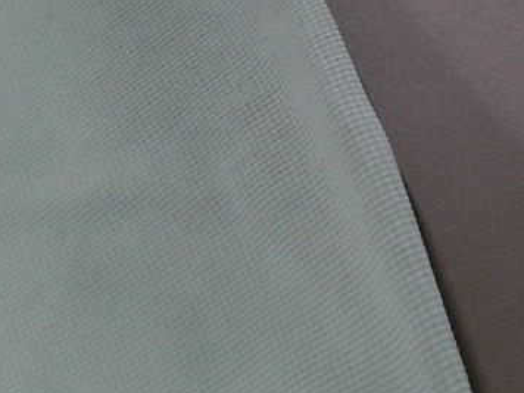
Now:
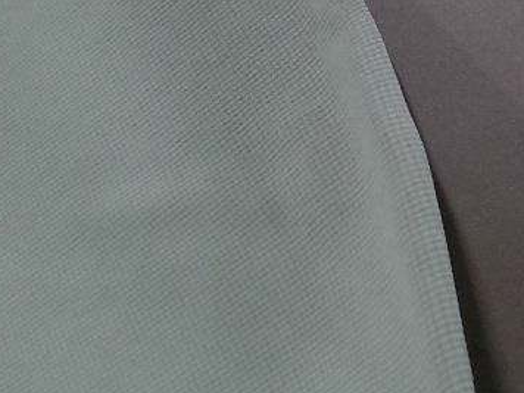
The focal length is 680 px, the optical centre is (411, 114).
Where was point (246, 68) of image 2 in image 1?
[192, 50]
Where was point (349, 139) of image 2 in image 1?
[298, 125]
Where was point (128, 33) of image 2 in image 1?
[69, 12]
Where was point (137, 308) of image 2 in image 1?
[72, 303]
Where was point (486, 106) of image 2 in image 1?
[443, 93]
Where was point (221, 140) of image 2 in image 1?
[164, 126]
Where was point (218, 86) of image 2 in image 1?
[162, 68]
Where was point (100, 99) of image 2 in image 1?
[38, 81]
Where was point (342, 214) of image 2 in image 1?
[289, 205]
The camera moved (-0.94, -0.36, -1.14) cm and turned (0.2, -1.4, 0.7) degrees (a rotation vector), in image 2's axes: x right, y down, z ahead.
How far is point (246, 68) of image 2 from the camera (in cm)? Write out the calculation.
In image 1: (192, 50)
Lens distortion: small
Corrected for the turn = (192, 50) rotated by (-0.2, 1.4, -0.7) degrees = (210, 55)
Parallax in x = 210 - 246 = -36 px
Pixels from centre = 210 - 411 = -201 px
Depth = (focal length * move right - pixels from centre * move ahead) / parallax = (680 * (-0.94) - (-201) * (-1.14)) / (-36) = (-639.2 - 229.14) / (-36) = -868.34 / (-36) = 24.1 cm
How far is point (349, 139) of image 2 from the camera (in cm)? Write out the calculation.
In image 1: (298, 125)
Lens distortion: small
Corrected for the turn = (298, 125) rotated by (-0.2, 1.4, -0.7) degrees = (315, 129)
Parallax in x = 315 - 349 = -34 px
Pixels from centre = 315 - 411 = -96 px
Depth = (focal length * move right - pixels from centre * move ahead) / parallax = (680 * (-0.94) - (-96) * (-1.14)) / (-34) = (-639.2 - 109.44) / (-34) = -748.64 / (-34) = 22.0 cm
